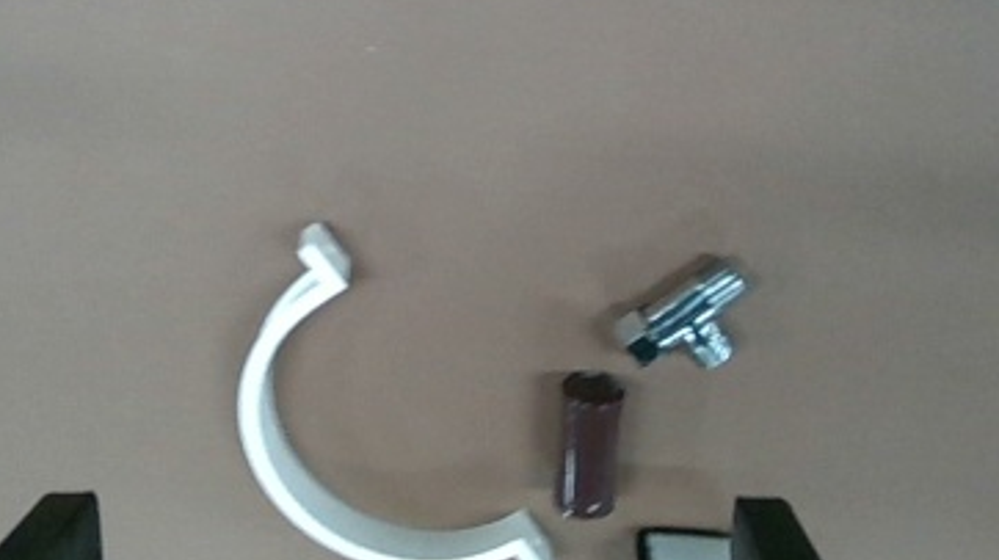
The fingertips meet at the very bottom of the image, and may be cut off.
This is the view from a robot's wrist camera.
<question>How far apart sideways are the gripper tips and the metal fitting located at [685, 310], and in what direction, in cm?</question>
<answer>9.8 to the right</answer>
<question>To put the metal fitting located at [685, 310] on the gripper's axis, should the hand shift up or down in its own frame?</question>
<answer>down</answer>
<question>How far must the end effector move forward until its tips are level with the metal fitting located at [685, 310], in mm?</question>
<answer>301</answer>
